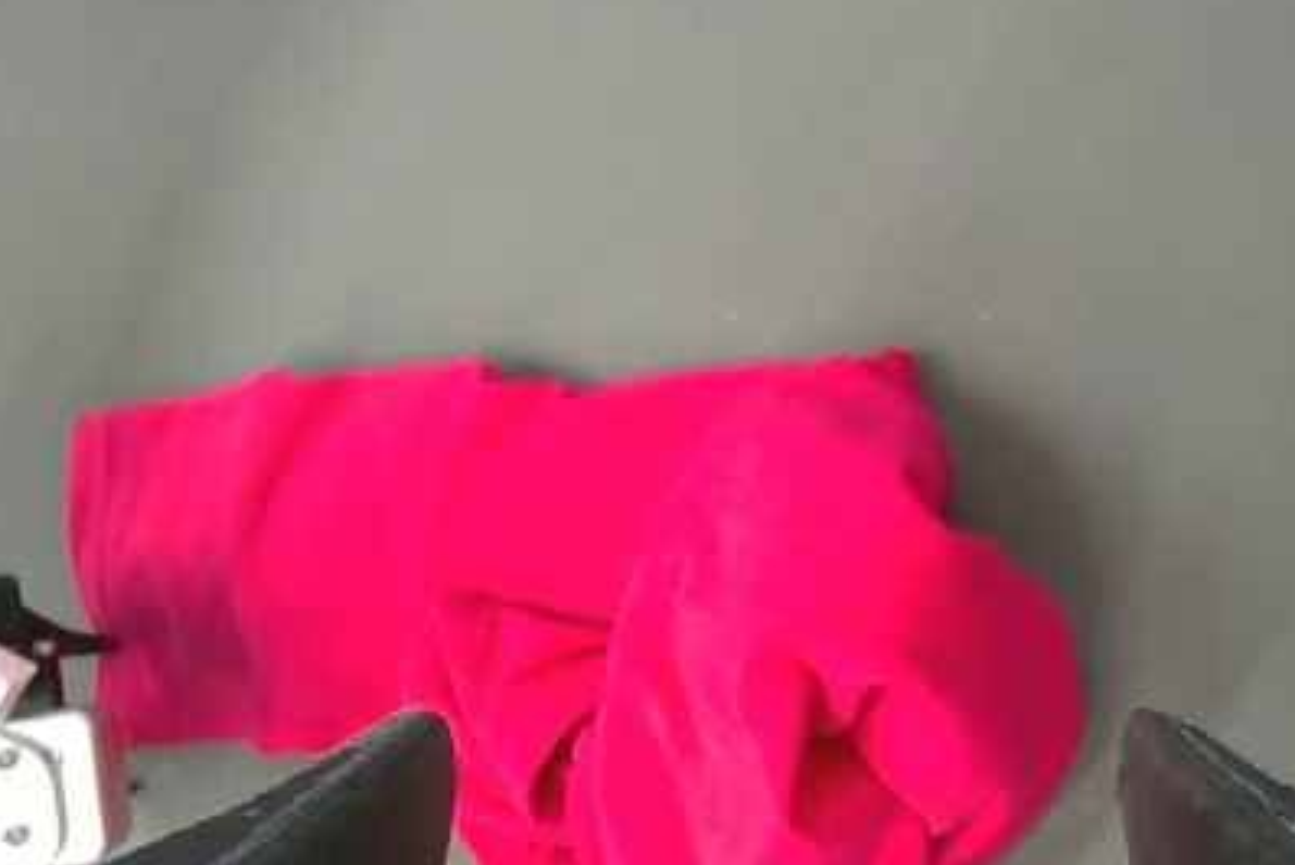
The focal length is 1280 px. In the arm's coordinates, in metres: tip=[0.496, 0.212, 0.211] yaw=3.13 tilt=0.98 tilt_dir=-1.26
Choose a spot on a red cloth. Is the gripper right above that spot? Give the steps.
Red cloth: at (755, 703)
Going straight down, the gripper lands at: (1113, 672)
Error right in the picture ≈ -0.059 m
Error up in the picture ≈ -0.006 m
Picture right, in the arm's axes = (cos(yaw), sin(yaw)) = (cos(3.13), sin(3.13)) = (-1.000, 0.012)
Picture up, in the arm's axes = (-sin(yaw), cos(yaw)) = (-0.012, -1.000)
Move = error right × picture right + error up × picture up = -0.059 × (-1.000, 0.012) + (-0.006) × (-0.012, -1.000) = (0.059, 0.005) m
New position = tip + move = (0.496, 0.212) + (0.059, 0.005) = (0.555, 0.217) m
Length of the move = √(0.059² + 0.005²) = 0.059 m
Lined up (within 0.02 m)? 0.059 ≥ 0.02, so no
